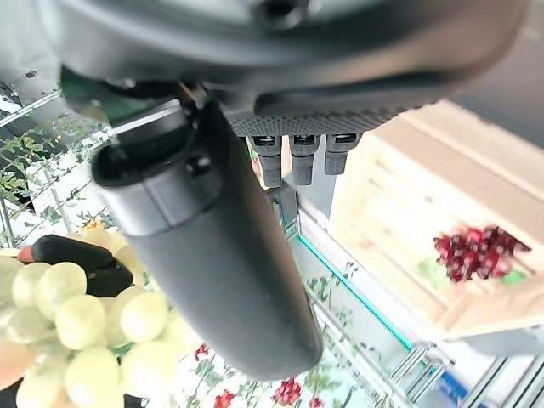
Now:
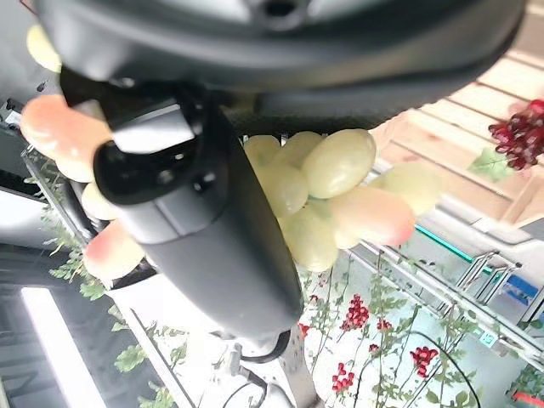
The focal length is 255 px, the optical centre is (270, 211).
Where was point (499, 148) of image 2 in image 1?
[439, 259]
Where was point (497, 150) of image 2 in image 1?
[438, 261]
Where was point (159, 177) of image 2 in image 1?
on the gripper
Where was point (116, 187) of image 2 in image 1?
on the gripper
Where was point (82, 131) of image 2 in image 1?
out of view
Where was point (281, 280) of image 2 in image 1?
on the gripper
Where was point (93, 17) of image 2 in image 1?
on the gripper
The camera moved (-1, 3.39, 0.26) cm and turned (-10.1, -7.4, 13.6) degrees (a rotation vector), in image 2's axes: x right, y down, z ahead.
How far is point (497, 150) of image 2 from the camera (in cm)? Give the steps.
Same point in image 1: (438, 261)
Lens distortion: small
Corrected for the turn = (438, 261) rotated by (10.1, 7.4, -13.6) degrees = (491, 170)
Shift in y = 170 − 150 = 20 px
Pixels from centre = 170 − 211 = -41 px
Depth = (focal length × move down − pixels from centre × move ahead) ÷ shift = (255 × 3.39 − (-41) × 0.26) ÷ 20 = (864.45 − (-10.66)) ÷ 20 = 875.11 ÷ 20 = 43.8 cm
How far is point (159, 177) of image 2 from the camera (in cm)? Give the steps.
Same point in image 1: it moves with the camera, so can't triangulate
Estimated depth ≈ 5.1 cm
